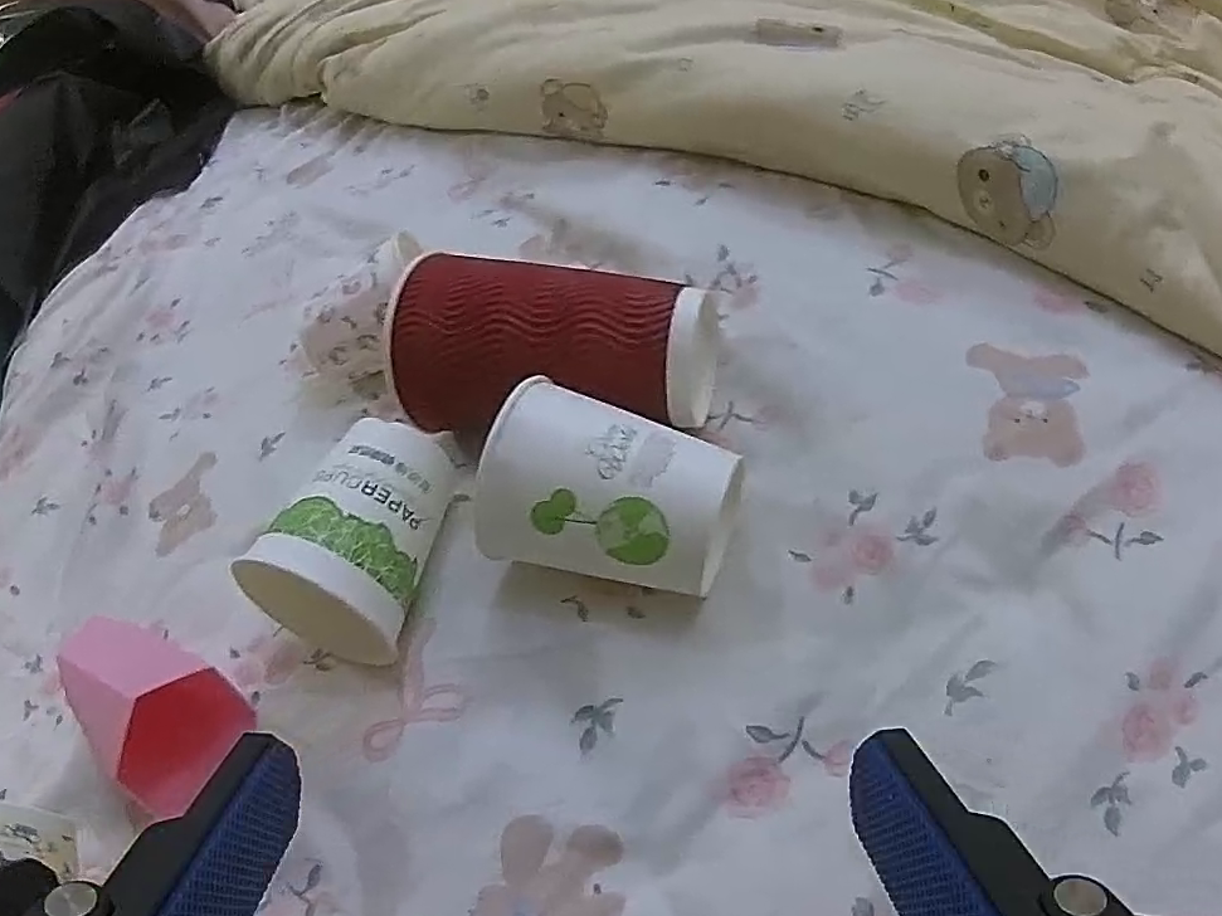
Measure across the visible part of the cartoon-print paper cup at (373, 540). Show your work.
Actual size ≈ 5.9 cm
Edge pixels: (283, 509), (427, 559)
Apparent size = sqrt((427 - 283)^2 + (559 - 509)^2) = 152 px
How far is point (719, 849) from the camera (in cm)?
22.7
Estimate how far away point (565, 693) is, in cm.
27.5
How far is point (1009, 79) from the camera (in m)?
0.301
